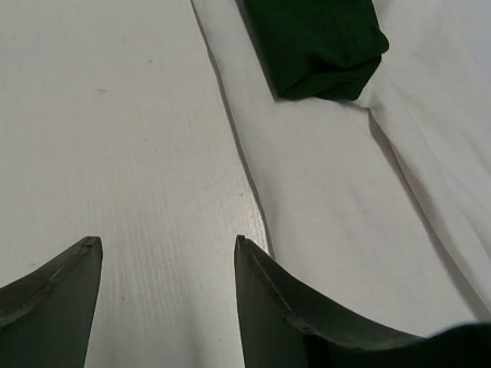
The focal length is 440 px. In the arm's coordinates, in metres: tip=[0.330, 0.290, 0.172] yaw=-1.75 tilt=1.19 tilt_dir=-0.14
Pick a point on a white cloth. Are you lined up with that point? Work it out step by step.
White cloth: pixel (398, 196)
Where the gripper would land if it went straight down: (195, 292)
Gap right in the picture: about 0.138 m
Gap up in the picture: about 0.063 m
Picture right, in the arm's axes = (cos(yaw), sin(yaw)) = (cos(-1.75), sin(-1.75)) = (-0.178, -0.984)
Picture up, in the arm's axes = (-sin(yaw), cos(yaw)) = (0.984, -0.178)
Move = gap right * picture right + gap up * picture up = 0.138 * (-0.178, -0.984) + 0.063 * (0.984, -0.178) = (0.037, -0.147) m
Target = tip + move = (0.330, 0.290) + (0.037, -0.147) = (0.367, 0.143) m
Distance to move = sqrt(0.037^2 + (-0.147)^2) = 0.152 m
Lined up (within 0.02 m)? 0.152 >= 0.02, so no
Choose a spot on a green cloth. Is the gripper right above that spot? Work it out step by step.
Green cloth: pixel (321, 43)
Where the gripper would land if it went straight down: (195, 292)
Gap right in the picture: about 0.088 m
Gap up in the picture: about 0.163 m
Picture right, in the arm's axes = (cos(yaw), sin(yaw)) = (cos(-1.75), sin(-1.75)) = (-0.178, -0.984)
Picture up, in the arm's axes = (-sin(yaw), cos(yaw)) = (0.984, -0.178)
Move = gap right * picture right + gap up * picture up = 0.088 * (-0.178, -0.984) + 0.163 * (0.984, -0.178) = (0.145, -0.116) m
Target = tip + move = (0.330, 0.290) + (0.145, -0.116) = (0.475, 0.174) m
Distance to move = sqrt(0.145^2 + (-0.116)^2) = 0.186 m
Lined up (within 0.02 m)? 0.186 >= 0.02, so no
